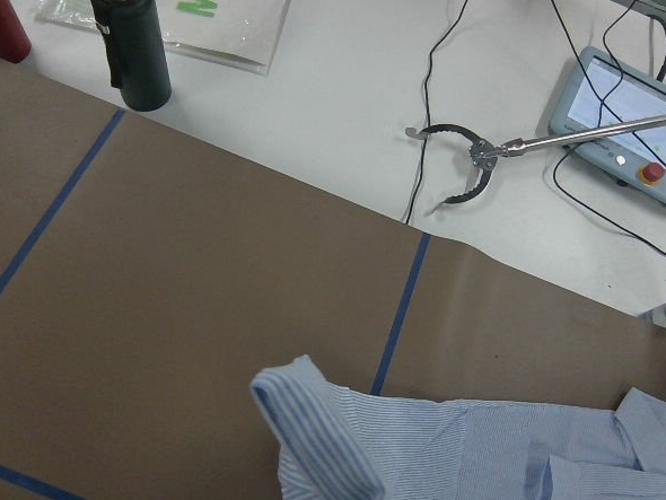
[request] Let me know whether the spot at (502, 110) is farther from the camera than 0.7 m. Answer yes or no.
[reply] yes
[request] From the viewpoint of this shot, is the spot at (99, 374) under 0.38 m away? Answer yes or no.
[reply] no
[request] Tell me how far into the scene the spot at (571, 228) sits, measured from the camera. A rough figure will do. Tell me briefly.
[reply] Around 0.81 m.
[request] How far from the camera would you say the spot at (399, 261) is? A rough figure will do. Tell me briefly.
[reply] The spot at (399, 261) sits about 0.62 m away.
